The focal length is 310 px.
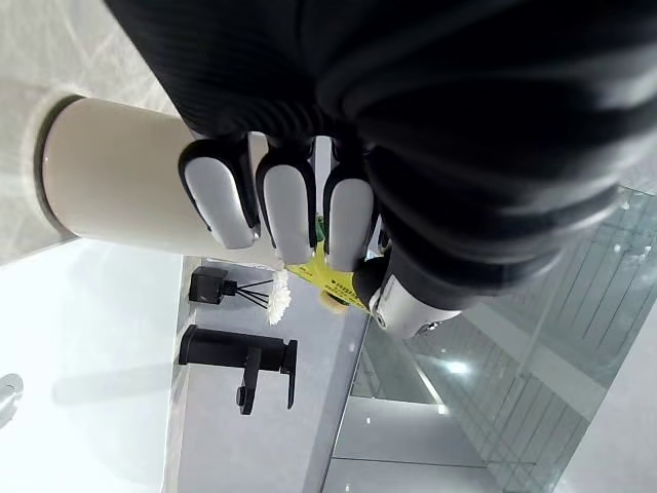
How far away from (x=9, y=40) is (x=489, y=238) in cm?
17.1

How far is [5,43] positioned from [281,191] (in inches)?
4.52

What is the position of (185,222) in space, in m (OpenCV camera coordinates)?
(-0.078, -0.018, 0.161)

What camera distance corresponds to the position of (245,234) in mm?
111

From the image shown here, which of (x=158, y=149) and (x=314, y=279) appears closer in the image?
(x=158, y=149)

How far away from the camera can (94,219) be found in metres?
0.159

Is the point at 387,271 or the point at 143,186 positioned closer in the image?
the point at 387,271

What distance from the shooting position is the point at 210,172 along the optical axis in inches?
3.62

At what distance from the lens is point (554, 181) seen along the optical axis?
0.058 meters

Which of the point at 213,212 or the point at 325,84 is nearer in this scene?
the point at 325,84

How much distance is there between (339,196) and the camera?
0.305 ft

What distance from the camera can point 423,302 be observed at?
0.090m

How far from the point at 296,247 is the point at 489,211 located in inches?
2.60

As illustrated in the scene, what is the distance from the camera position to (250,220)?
11.0 cm

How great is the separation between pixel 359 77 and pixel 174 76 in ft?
0.132

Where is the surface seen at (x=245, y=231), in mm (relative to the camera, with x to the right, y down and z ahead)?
(-32, -9, 111)

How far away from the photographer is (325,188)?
0.307 feet
